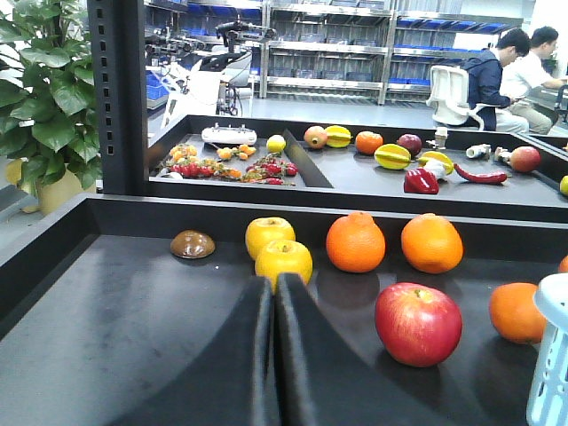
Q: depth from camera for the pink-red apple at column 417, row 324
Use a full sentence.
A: Measured from the camera, the pink-red apple at column 417, row 324 is 0.489 m away.
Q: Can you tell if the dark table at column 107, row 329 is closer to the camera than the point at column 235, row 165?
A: Yes.
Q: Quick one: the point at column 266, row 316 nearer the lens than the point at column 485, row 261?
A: Yes.
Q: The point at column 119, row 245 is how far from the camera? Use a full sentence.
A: The point at column 119, row 245 appears at a camera distance of 0.739 m.
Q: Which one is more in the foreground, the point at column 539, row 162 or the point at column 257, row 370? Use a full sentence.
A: Looking at the point at column 539, row 162 and the point at column 257, row 370, the camera sits closer to the point at column 257, row 370.
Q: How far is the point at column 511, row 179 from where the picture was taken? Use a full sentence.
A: The camera's distance to the point at column 511, row 179 comes out to 1.313 m.
